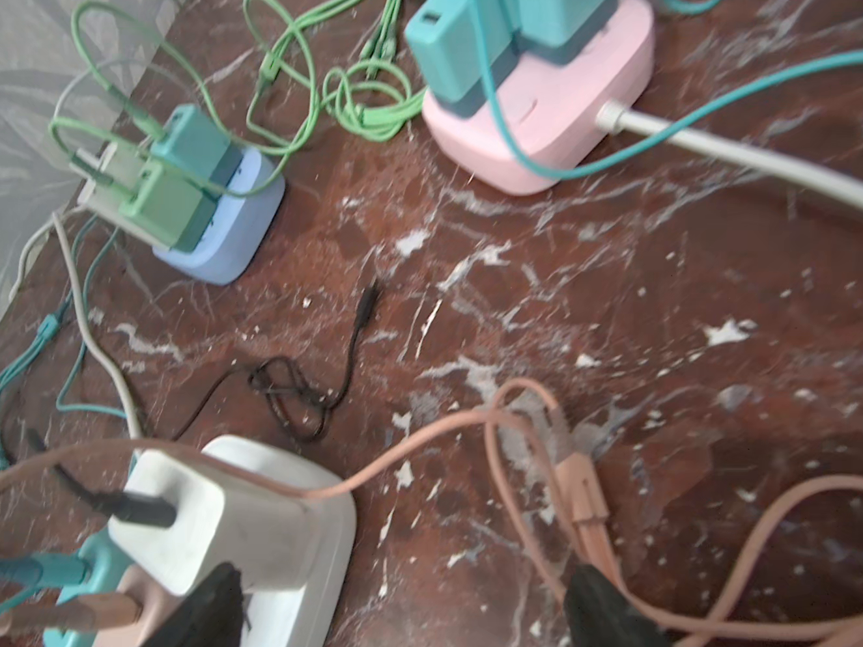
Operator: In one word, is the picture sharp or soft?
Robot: Soft
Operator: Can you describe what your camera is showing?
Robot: Pastel-coloured power strips with chargers plugged in sit on a reddish-brown marbled surface, with green, teal, black, white and peach cables spread around them.
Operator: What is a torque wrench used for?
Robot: Tightening bolts to a set torque
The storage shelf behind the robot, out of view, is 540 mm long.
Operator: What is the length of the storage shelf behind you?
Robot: The storage shelf is 540 mm long.
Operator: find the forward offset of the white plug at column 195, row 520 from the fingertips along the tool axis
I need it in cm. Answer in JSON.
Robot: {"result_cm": 4.1}
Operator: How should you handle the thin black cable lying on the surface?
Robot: Gently, without yanking it
